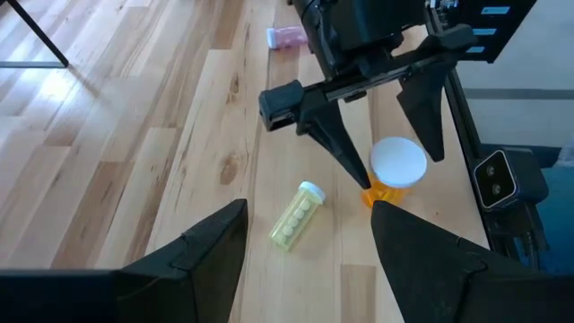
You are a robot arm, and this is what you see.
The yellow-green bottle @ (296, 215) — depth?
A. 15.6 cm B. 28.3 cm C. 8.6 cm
B
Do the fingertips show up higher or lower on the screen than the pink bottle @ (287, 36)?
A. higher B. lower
B
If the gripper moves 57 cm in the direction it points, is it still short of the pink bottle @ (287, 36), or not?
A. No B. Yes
A
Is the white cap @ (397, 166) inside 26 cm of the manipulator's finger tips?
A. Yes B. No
A
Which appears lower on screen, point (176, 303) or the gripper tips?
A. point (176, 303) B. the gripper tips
A
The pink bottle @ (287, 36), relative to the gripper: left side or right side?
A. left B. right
A
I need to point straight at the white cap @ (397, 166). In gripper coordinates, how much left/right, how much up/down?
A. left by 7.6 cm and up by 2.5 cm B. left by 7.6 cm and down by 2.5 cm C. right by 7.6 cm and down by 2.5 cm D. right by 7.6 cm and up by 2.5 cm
C
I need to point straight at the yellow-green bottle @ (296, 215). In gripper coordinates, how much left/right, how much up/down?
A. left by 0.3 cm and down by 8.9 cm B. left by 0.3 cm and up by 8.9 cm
A
